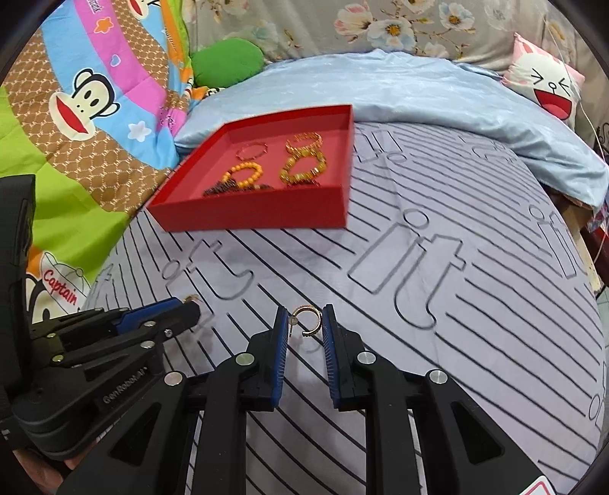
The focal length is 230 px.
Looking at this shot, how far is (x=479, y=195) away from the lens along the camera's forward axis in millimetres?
213

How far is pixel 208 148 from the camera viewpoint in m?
0.35

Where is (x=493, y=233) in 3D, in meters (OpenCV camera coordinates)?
(0.188, -0.023, 0.180)

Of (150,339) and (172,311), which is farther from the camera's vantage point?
(172,311)

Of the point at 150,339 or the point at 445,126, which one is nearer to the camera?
the point at 150,339

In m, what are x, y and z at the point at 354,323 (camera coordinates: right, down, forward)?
(0.036, 0.049, 0.165)

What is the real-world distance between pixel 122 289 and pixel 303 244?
0.792 feet

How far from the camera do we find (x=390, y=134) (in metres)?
0.32

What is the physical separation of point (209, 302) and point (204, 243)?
0.259 feet

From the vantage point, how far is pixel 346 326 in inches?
6.48

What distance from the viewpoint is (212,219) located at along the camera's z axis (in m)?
0.24

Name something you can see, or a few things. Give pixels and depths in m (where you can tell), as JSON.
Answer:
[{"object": "green cushion", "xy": [227, 61], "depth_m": 0.715}, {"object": "cartoon monkey blanket", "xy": [76, 114]}]

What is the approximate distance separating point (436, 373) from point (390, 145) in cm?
32.2

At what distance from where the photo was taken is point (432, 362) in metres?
0.13

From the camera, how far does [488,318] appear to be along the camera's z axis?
0.14 metres

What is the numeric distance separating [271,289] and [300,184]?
140 mm

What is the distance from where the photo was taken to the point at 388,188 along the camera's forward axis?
9.63 inches

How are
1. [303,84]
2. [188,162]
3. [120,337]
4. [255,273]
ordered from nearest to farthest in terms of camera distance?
[120,337], [255,273], [188,162], [303,84]
